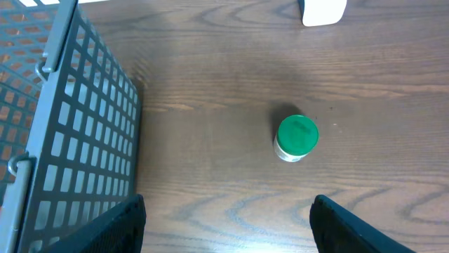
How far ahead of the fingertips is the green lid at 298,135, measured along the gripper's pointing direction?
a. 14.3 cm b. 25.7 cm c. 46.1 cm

b

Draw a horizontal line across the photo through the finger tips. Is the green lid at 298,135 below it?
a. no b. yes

a

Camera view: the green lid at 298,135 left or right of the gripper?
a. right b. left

a

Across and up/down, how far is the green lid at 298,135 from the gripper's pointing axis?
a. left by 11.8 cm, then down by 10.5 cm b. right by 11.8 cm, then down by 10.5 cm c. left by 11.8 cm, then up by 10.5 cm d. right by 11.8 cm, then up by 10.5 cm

b

